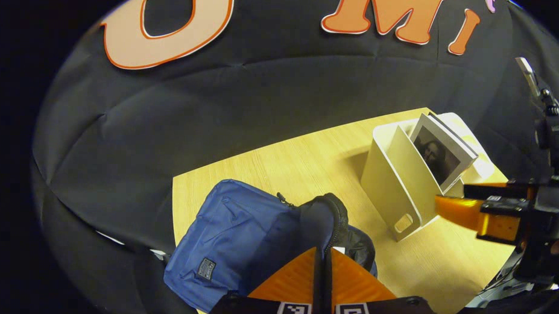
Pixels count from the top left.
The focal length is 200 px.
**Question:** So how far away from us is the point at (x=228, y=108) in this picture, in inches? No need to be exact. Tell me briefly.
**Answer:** The range from the camera to the point at (x=228, y=108) is 18in.

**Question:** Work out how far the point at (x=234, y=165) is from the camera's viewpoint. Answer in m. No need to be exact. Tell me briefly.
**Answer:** In this image, the depth of the point at (x=234, y=165) is roughly 0.60m.

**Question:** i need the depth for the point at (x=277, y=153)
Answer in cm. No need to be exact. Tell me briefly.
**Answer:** In camera coordinates, the point at (x=277, y=153) has a depth of 61cm.

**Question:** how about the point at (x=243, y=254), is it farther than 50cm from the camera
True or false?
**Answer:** False.

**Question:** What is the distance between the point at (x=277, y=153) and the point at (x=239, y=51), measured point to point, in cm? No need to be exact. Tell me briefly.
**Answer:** The 3D distance between the point at (x=277, y=153) and the point at (x=239, y=51) comes to 37cm.

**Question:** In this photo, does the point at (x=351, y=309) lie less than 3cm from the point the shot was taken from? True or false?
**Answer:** False.

